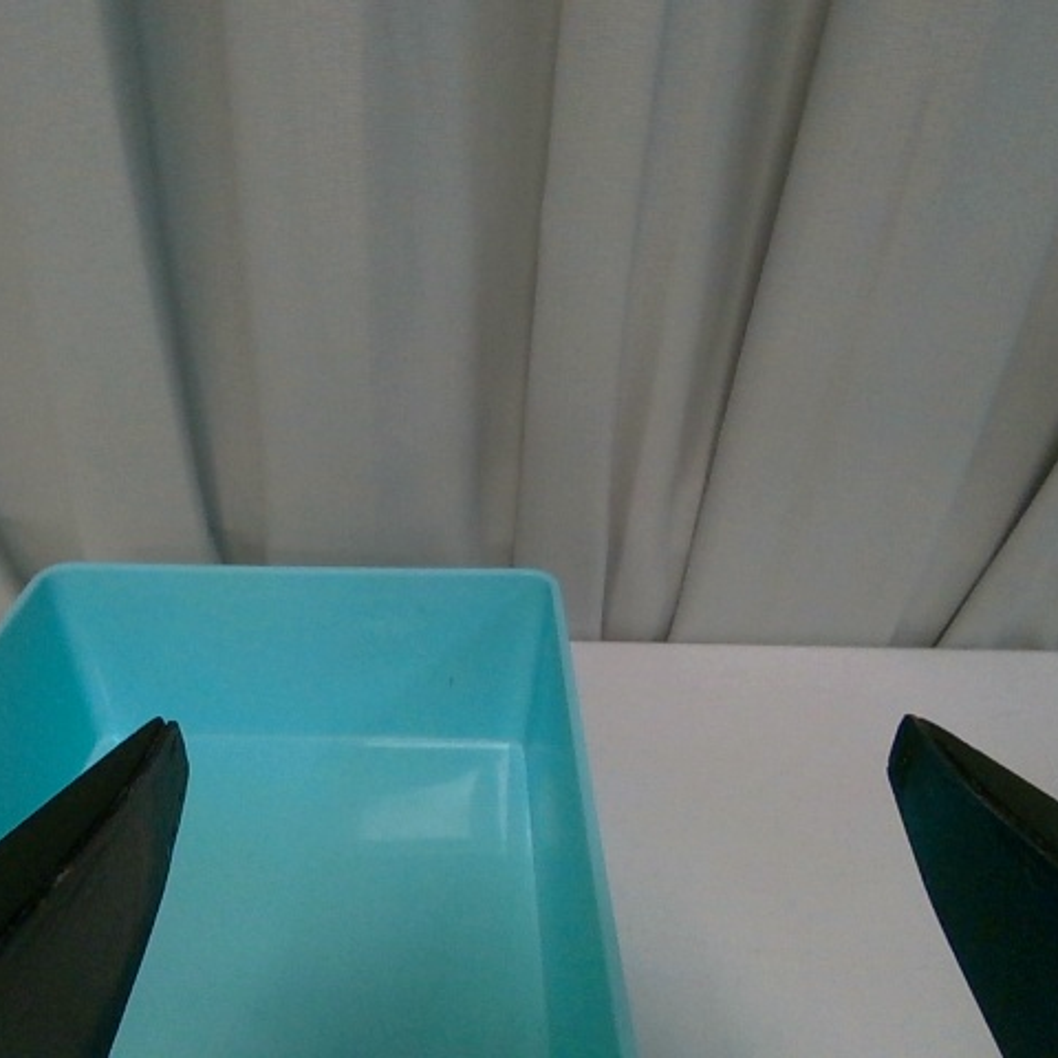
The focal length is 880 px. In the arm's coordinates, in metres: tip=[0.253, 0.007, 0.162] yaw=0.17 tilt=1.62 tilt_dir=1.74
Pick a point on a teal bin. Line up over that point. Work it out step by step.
Teal bin: at (576, 838)
Spot straight below the gripper: below the image
Error right in the image ≈ 0.040 m
Error up in the image ≈ 0.132 m
Image right, in the arm's axes = (cos(yaw), sin(yaw)) = (cos(0.17), sin(0.17)) = (0.986, 0.169)
Image up, in the arm's axes = (-sin(yaw), cos(yaw)) = (-0.169, 0.986)
Move = error right * image right + error up * image up = 0.040 * (0.986, 0.169) + 0.132 * (-0.169, 0.986) = (0.017, 0.137) m
Goal = tip + move = (0.253, 0.007) + (0.017, 0.137) = (0.270, 0.144) m
Distance to move = sqrt(0.017^2 + 0.137^2) = 0.138 m
Lined up to begin with (within 0.02 m)? 0.138 >= 0.02, so no
